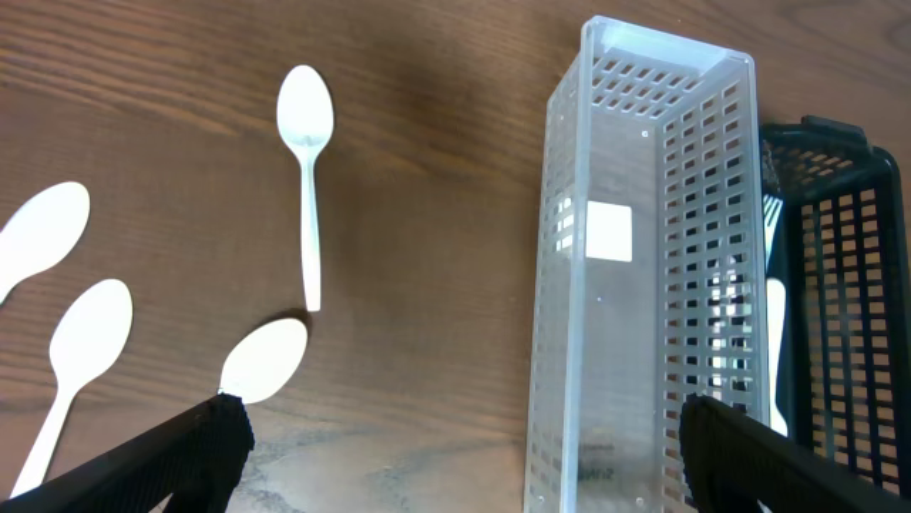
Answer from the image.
gap between jaw tips and the white plastic spoon at (43, 230)?
a) 0.07 m b) 0.15 m c) 0.32 m d) 0.03 m
Answer: c)
